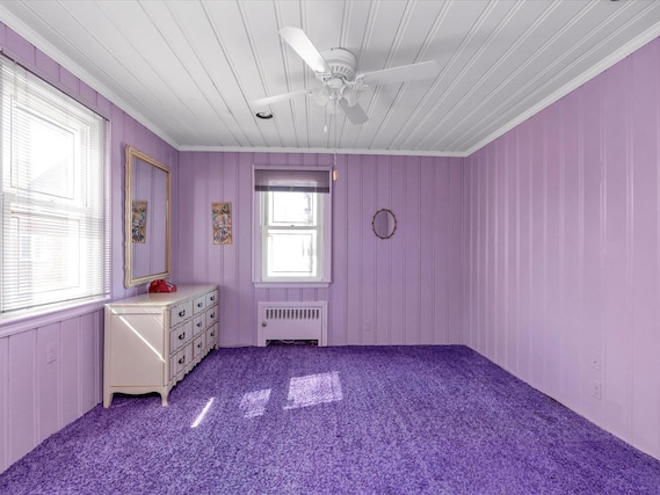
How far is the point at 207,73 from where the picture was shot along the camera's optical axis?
7.66 feet

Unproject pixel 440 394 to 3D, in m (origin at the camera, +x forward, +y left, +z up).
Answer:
(2.76, -0.91, -1.21)

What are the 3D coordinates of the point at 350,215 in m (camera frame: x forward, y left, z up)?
(4.17, -0.26, 0.41)

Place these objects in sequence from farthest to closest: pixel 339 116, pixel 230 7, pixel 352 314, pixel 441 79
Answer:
pixel 352 314, pixel 339 116, pixel 441 79, pixel 230 7

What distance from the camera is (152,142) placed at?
3.40 metres

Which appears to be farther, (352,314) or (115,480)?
(352,314)

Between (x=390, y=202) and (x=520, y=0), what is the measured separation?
2.64 metres

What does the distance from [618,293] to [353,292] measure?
2.57 meters

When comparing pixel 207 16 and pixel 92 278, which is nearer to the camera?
pixel 207 16

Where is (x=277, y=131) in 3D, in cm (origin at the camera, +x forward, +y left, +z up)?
(349, 55, 121)

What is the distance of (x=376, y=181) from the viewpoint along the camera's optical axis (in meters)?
4.18

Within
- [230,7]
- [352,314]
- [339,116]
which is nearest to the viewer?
[230,7]

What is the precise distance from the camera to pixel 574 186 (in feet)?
8.15

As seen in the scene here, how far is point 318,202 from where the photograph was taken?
419 centimetres

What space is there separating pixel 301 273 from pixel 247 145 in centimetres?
168

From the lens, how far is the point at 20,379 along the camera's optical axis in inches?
73.7

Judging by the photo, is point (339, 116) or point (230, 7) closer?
point (230, 7)

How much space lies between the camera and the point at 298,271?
423 cm

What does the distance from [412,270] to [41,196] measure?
11.7ft

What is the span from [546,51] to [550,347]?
218 cm

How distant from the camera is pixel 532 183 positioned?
293 centimetres

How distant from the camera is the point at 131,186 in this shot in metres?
2.95

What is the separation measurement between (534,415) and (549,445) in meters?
0.39
